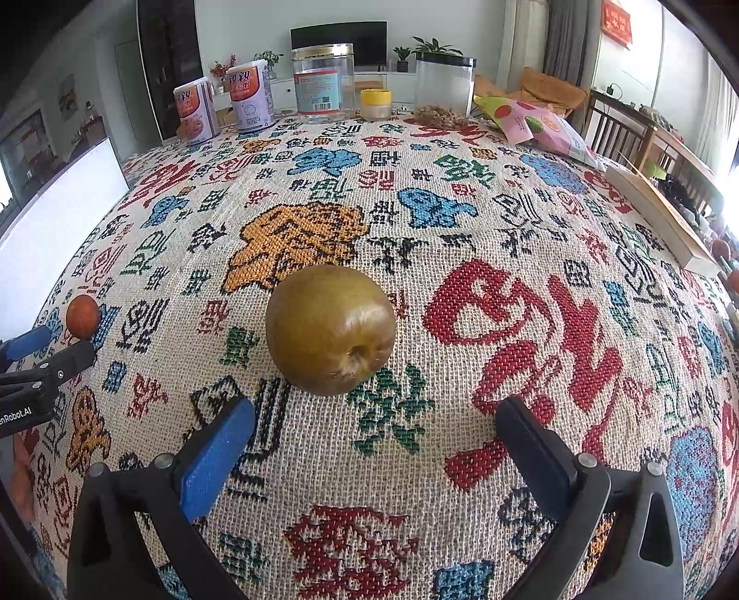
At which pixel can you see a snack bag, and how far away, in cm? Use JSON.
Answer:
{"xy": [536, 125], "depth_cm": 27.1}

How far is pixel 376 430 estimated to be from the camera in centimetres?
10.5

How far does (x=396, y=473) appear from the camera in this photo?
0.095 meters

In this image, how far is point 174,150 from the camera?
35.9 cm

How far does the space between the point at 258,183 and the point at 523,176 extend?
0.875 ft

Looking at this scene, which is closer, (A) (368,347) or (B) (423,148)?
(A) (368,347)

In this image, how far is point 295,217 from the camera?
0.188m

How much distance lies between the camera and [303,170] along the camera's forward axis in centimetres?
23.5

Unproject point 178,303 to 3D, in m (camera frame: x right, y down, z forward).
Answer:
(-0.119, -0.009, 0.144)

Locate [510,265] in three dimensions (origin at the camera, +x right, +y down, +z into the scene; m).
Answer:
(0.083, -0.032, 0.156)

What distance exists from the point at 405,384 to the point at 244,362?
0.245 ft

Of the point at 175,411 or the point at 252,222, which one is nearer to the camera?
the point at 175,411

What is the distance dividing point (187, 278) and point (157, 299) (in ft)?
0.084

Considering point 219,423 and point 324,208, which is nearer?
point 219,423

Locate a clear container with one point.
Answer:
[444,86]

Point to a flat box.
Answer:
[656,217]

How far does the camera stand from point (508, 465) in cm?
9.4

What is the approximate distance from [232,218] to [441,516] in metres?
0.233

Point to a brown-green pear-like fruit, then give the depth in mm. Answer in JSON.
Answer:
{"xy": [330, 330], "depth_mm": 87}

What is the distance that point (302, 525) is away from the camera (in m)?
0.082

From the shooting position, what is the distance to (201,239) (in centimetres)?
17.9
